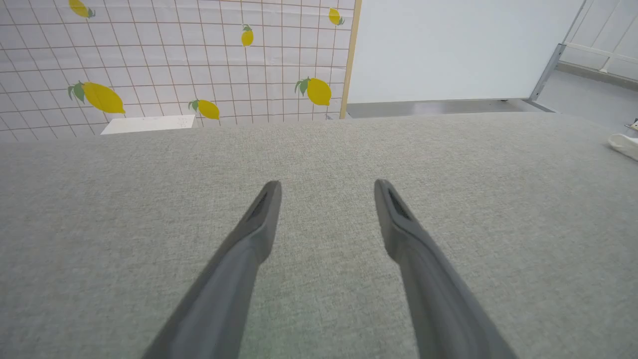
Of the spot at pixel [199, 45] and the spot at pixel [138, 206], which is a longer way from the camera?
spot at pixel [199, 45]

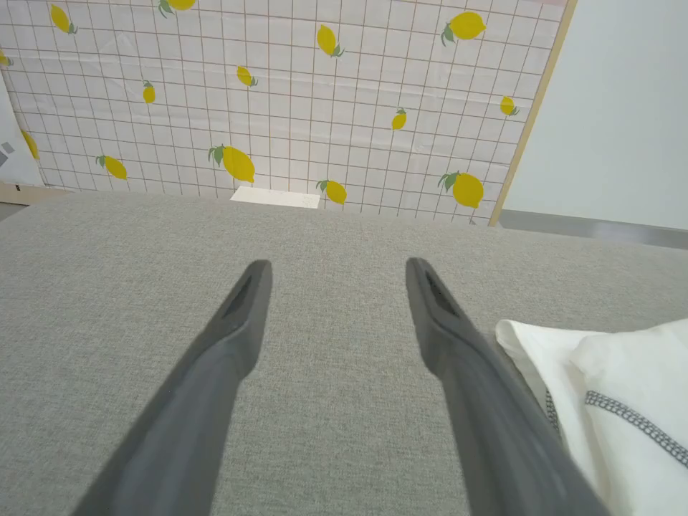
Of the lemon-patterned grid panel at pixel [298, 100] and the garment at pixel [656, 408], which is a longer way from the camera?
lemon-patterned grid panel

